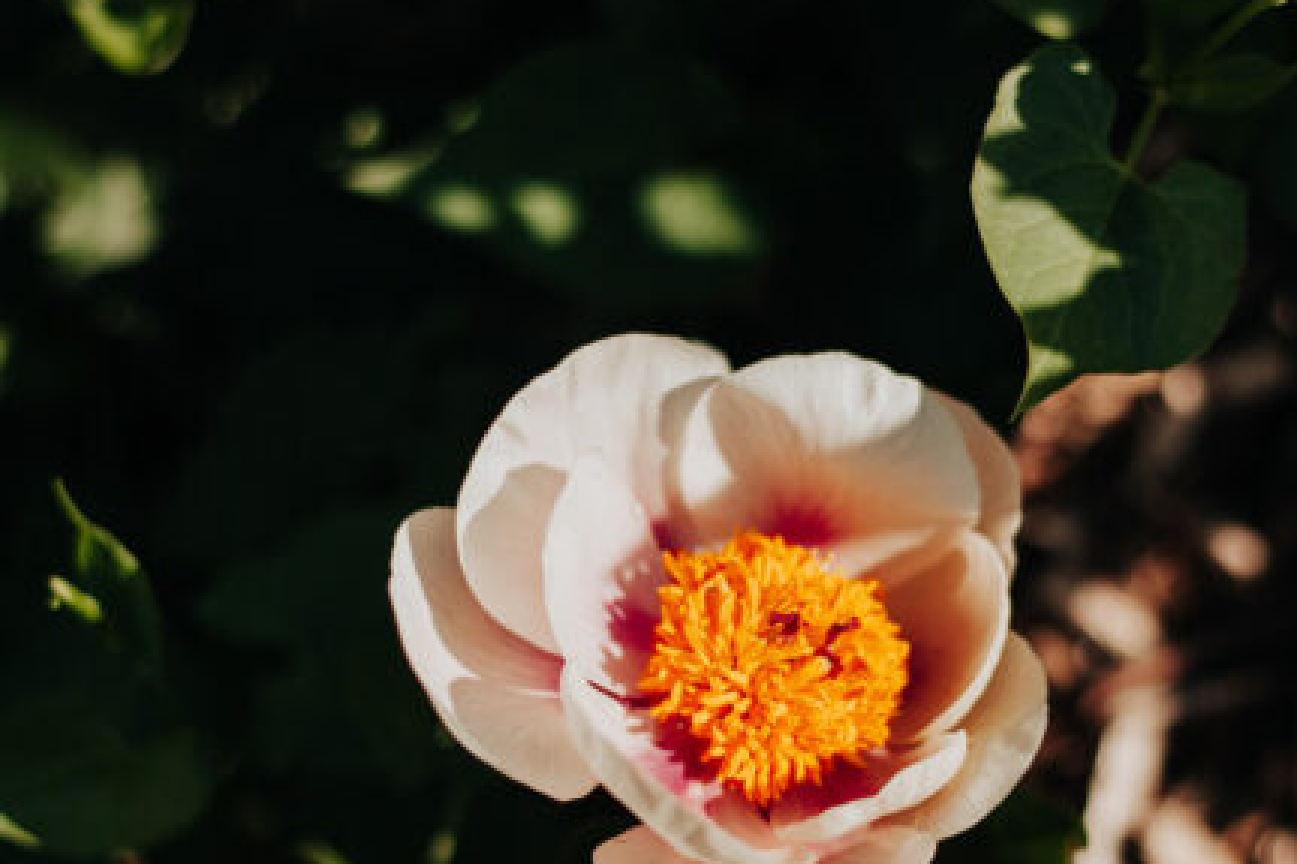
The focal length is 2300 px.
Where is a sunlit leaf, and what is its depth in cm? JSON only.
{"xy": [1099, 233], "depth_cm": 37.0}
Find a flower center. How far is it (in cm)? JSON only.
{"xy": [774, 663], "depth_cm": 37.2}
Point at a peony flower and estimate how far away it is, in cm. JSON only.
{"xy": [735, 624], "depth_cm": 37.5}
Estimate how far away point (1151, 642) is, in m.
0.542
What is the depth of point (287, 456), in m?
0.500
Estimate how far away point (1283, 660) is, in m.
0.539
